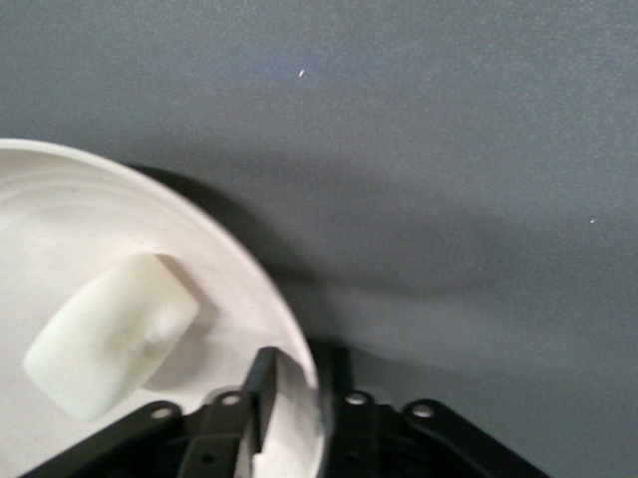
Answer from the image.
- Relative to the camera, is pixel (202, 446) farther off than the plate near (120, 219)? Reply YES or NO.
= NO
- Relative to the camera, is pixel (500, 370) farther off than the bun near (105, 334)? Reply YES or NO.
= YES
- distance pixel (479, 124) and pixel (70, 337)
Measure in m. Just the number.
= 0.16
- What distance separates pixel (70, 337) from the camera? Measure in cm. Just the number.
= 13
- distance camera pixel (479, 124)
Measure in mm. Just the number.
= 128
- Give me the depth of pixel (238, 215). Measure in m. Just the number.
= 0.15
